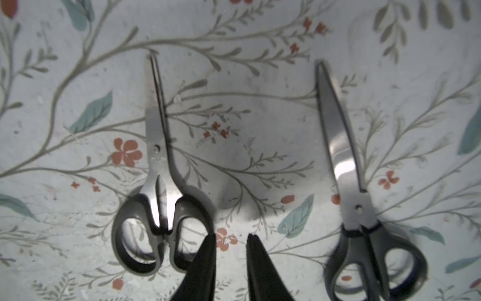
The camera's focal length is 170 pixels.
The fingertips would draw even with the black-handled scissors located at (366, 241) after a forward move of 9 millimeters.
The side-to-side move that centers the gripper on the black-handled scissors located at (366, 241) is 84 millimeters to the right.
